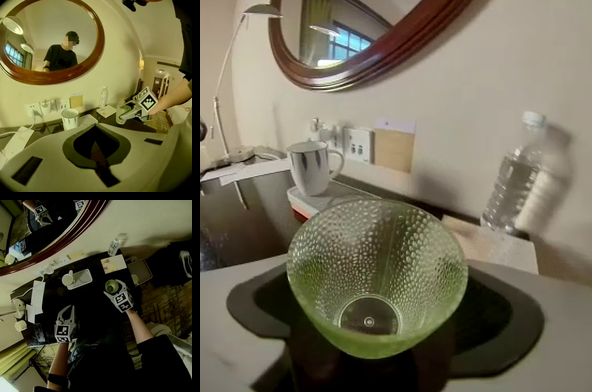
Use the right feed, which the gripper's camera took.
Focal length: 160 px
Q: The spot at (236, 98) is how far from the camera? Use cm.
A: It's roughly 70.8 centimetres from the lens.
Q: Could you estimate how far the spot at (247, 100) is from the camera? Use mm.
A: Roughly 624 millimetres from the viewpoint.
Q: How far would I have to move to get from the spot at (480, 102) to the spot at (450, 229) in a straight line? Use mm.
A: Somewhere around 227 millimetres.
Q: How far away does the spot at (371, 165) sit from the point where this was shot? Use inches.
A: 16.1 inches, roughly.
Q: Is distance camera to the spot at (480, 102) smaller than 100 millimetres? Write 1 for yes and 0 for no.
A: 0
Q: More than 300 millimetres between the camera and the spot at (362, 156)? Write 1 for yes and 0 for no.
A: 1
